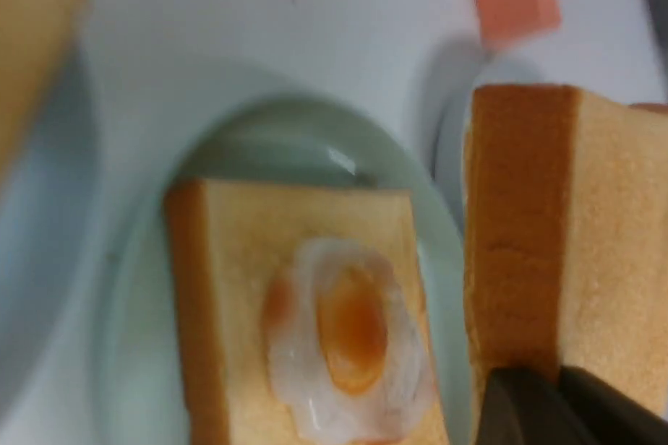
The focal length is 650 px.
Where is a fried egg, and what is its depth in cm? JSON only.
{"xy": [350, 334], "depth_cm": 21.3}
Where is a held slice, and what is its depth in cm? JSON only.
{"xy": [582, 224], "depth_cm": 10.9}
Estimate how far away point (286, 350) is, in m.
0.193
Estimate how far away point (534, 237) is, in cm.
10.6
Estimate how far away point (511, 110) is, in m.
0.107
